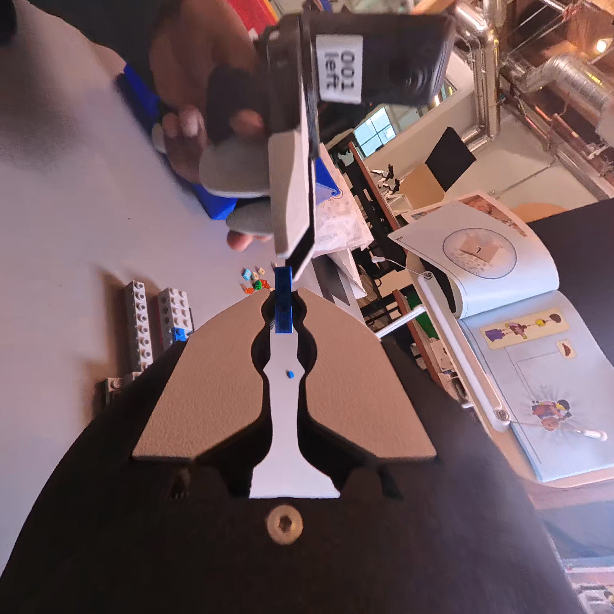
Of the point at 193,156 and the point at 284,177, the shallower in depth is the point at 284,177.
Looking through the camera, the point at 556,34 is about 143.8 in away.
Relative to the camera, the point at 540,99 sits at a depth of 155.3 in.
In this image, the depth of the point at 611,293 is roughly 15.6 in.
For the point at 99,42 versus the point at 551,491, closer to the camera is the point at 99,42.
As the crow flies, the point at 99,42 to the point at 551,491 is 30.2 in.
